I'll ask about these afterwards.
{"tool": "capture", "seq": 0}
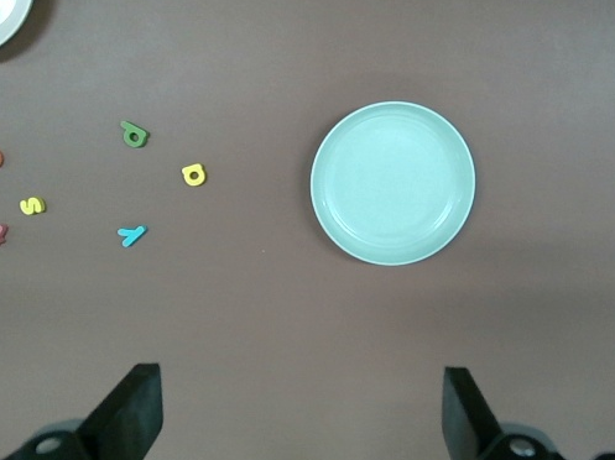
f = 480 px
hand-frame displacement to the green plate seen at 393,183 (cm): 8.2 to the right, 3.4 up and 43.6 forward
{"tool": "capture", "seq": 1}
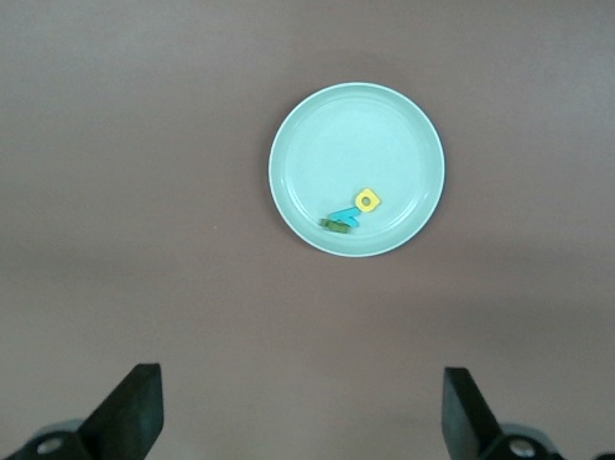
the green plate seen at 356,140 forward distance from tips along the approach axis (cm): 40.2
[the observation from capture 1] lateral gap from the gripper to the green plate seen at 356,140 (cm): 3.6 to the right
